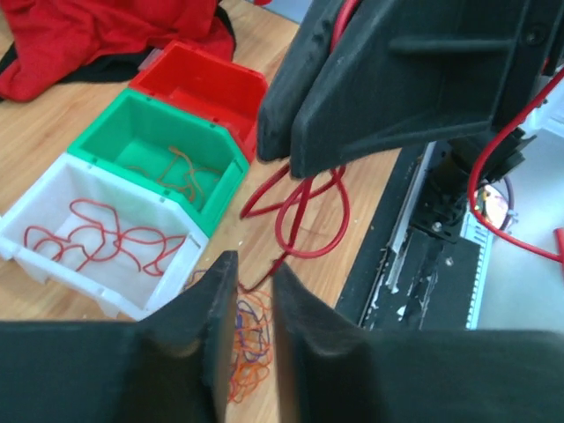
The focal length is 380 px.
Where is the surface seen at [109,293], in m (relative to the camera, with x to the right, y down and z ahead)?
(-0.157, 0.075, 0.334)

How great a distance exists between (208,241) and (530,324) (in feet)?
1.383

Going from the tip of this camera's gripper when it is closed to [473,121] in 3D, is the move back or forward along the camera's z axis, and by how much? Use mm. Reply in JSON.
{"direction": "back", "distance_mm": 35}

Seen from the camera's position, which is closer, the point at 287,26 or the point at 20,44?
the point at 20,44

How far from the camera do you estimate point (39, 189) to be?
1.215 ft

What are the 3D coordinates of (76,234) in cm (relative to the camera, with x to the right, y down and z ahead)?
(-24.1, 2.7, 42.8)

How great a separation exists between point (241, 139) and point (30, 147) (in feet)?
0.942

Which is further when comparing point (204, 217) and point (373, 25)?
point (204, 217)

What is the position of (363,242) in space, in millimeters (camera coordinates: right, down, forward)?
(108, 42, 520)

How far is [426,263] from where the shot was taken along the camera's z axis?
0.520m

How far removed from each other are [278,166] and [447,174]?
238 mm

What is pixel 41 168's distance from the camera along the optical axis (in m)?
0.468

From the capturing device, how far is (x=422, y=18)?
9.0 cm

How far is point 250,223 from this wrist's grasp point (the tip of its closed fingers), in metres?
0.347

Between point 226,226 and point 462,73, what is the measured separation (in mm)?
395

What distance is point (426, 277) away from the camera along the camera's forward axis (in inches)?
19.94

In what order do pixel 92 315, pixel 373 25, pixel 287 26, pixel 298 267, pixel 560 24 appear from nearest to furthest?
1. pixel 373 25
2. pixel 560 24
3. pixel 92 315
4. pixel 298 267
5. pixel 287 26

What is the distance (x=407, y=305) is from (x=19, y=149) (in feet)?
1.767

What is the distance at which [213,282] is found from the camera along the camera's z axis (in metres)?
0.108

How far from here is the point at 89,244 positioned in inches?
16.78

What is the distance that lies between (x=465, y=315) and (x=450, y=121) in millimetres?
446

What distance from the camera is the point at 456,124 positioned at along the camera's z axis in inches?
4.36

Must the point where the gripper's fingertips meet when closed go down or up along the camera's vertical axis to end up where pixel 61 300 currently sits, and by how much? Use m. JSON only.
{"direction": "down", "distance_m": 0.077}

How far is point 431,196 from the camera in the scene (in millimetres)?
573

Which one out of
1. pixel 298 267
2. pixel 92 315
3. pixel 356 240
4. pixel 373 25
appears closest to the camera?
pixel 373 25

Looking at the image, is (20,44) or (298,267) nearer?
(298,267)

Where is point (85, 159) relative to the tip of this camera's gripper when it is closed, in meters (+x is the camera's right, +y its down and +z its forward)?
(-0.203, -0.077, 0.250)
